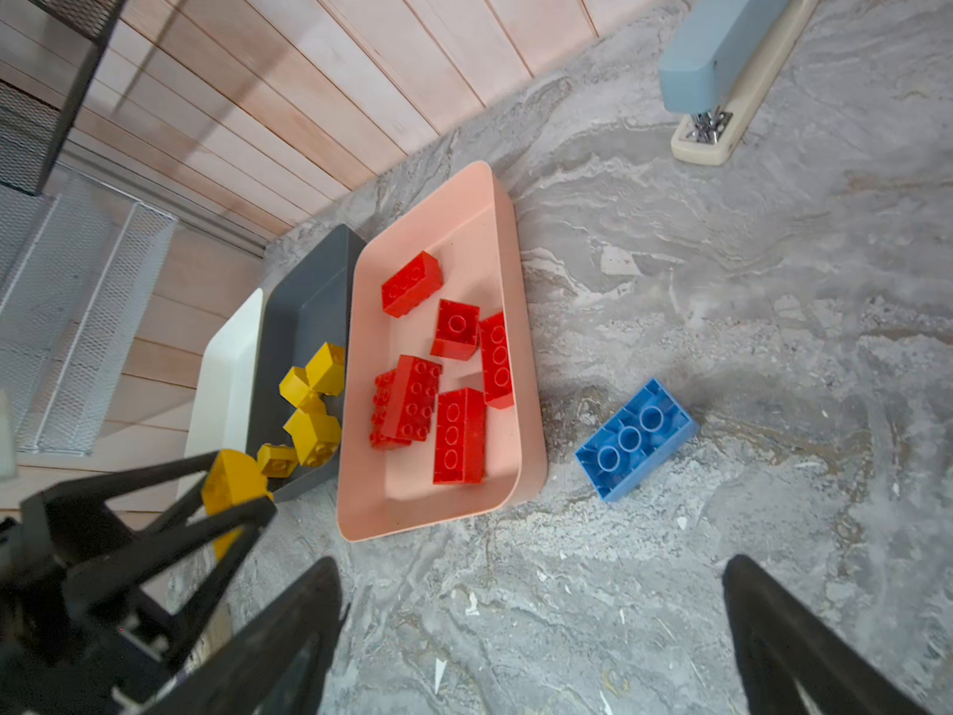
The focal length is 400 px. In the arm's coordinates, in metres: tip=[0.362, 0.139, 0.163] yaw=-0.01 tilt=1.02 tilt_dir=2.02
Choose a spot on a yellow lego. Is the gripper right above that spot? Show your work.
Yellow lego: at (326, 366)
Going straight down, the gripper lands at: (693, 551)
Gap right in the image ≈ -0.328 m
Gap up in the image ≈ 0.157 m
Image right, in the arm's axes = (cos(yaw), sin(yaw)) = (cos(-0.01), sin(-0.01)) = (1.000, -0.010)
Image up, in the arm's axes = (-sin(yaw), cos(yaw)) = (0.010, 1.000)
Move = gap right × image right + gap up × image up = -0.328 × (1.000, -0.010) + 0.157 × (0.010, 1.000) = (-0.326, 0.160) m
Goal = tip + move = (0.362, 0.139) + (-0.326, 0.160) = (0.036, 0.299) m
Length of the move = √((-0.326)² + 0.160²) = 0.363 m
Lined up (within 0.02 m)? 0.363 ≥ 0.02, so no
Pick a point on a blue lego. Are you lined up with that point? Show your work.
Blue lego: at (651, 425)
Going straight down, the gripper lands at: (693, 551)
Gap right in the image ≈ -0.009 m
Gap up in the image ≈ 0.060 m
Image right, in the arm's axes = (cos(yaw), sin(yaw)) = (cos(-0.01), sin(-0.01)) = (1.000, -0.010)
Image up, in the arm's axes = (-sin(yaw), cos(yaw)) = (0.010, 1.000)
Move = gap right × image right + gap up × image up = -0.009 × (1.000, -0.010) + 0.060 × (0.010, 1.000) = (-0.008, 0.060) m
Goal = tip + move = (0.362, 0.139) + (-0.008, 0.060) = (0.354, 0.199) m
Length of the move = √((-0.008)² + 0.060²) = 0.061 m
Lined up (within 0.02 m)? 0.061 ≥ 0.02, so no
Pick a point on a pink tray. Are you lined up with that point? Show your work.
Pink tray: at (461, 224)
Going straight down, the gripper lands at: (693, 551)
Gap right in the image ≈ -0.178 m
Gap up in the image ≈ 0.273 m
Image right, in the arm's axes = (cos(yaw), sin(yaw)) = (cos(-0.01), sin(-0.01)) = (1.000, -0.010)
Image up, in the arm's axes = (-sin(yaw), cos(yaw)) = (0.010, 1.000)
Move = gap right × image right + gap up × image up = -0.178 × (1.000, -0.010) + 0.273 × (0.010, 1.000) = (-0.175, 0.275) m
Goal = tip + move = (0.362, 0.139) + (-0.175, 0.275) = (0.187, 0.414) m
Length of the move = √((-0.175)² + 0.275²) = 0.326 m
Lined up (within 0.02 m)? 0.326 ≥ 0.02, so no
